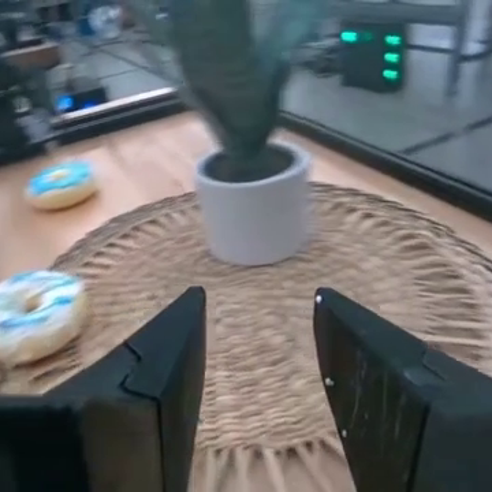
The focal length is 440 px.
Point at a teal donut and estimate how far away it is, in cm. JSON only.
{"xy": [69, 175], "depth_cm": 53.2}
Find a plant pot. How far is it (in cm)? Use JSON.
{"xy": [253, 211], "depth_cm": 34.3}
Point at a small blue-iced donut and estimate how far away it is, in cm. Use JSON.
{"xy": [26, 320], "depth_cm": 30.5}
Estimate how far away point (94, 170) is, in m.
0.610
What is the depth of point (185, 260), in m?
0.394
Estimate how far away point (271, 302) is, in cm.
33.1
